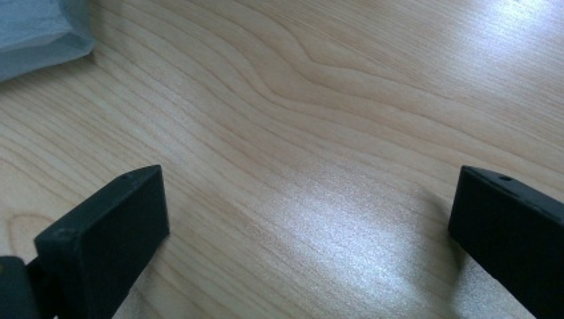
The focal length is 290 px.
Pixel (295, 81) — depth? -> 12.5 cm
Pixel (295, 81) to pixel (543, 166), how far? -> 10.0 cm
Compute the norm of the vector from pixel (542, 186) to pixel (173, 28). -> 16.8 cm
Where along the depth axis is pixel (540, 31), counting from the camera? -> 13.8 cm
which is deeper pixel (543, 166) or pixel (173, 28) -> Pixel (173, 28)
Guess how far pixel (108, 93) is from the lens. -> 12.2 cm
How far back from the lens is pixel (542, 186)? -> 10.4 cm
